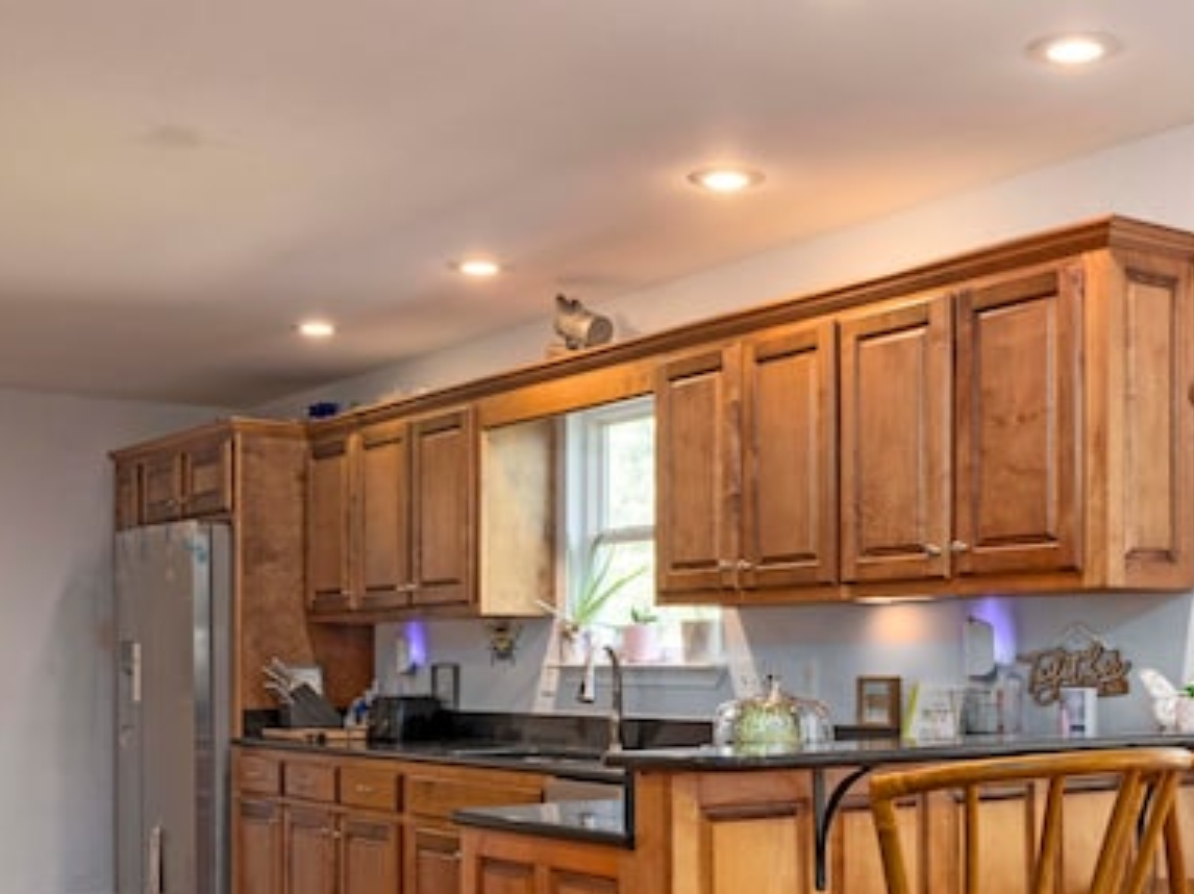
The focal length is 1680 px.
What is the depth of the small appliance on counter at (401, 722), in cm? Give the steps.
Endpoints: (367, 719), (443, 719)
Physical span ≈ 30.0 cm
Apparent span = 443 − 367 = 76 px
Distance from the camera = focal length × physical span / apparent span = 1680 × 30.0 / 76 = 663.2 cm
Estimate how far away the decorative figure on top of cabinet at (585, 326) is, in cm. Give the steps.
Endpoints: (552, 326), (617, 326)
Physical span ≈ 20.7 cm
Apparent span = 617 − 552 = 65 px
Distance from the camera = focal length × physical span / apparent span = 1680 × 20.7 / 65 = 535.0 cm
